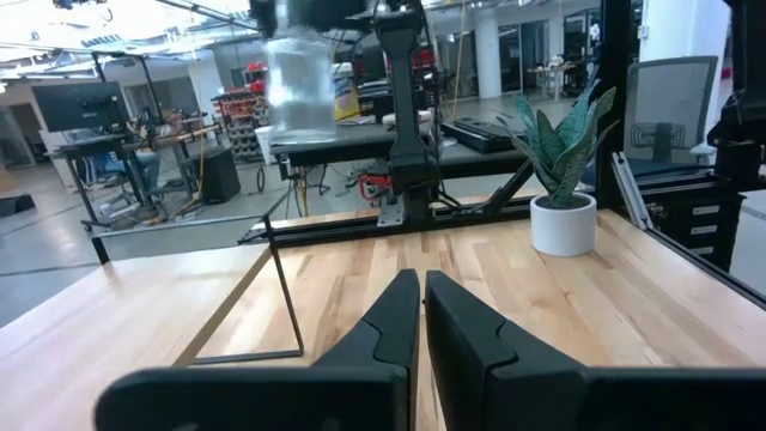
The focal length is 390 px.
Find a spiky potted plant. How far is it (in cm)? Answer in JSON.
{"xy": [559, 149], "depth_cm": 56.7}
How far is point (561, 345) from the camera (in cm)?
40.4
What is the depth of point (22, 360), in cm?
27.1
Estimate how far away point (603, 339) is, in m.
0.40
